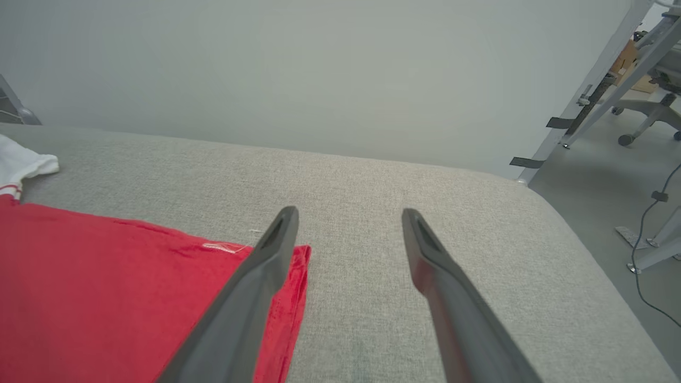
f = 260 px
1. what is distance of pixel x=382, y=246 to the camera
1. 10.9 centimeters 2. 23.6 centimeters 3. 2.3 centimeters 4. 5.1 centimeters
2.
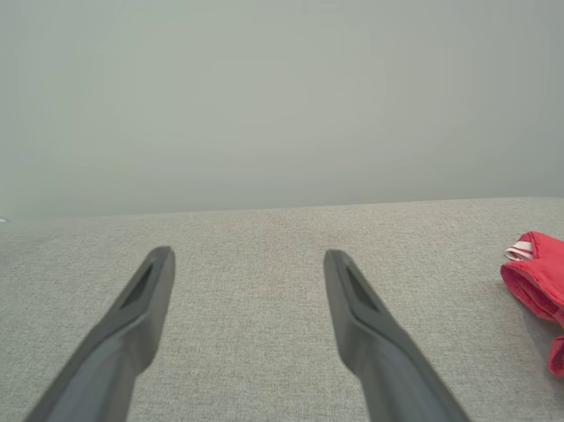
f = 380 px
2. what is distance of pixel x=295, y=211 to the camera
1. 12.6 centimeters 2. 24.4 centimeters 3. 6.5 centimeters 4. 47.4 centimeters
4.
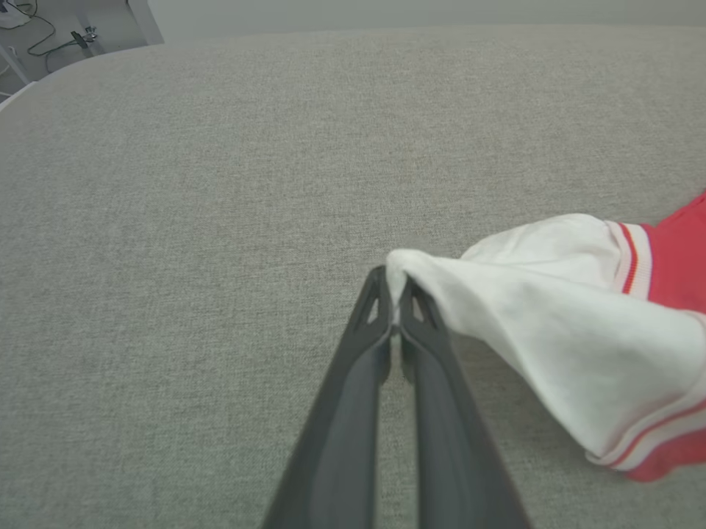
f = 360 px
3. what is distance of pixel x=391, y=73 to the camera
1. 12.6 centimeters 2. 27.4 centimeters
2.
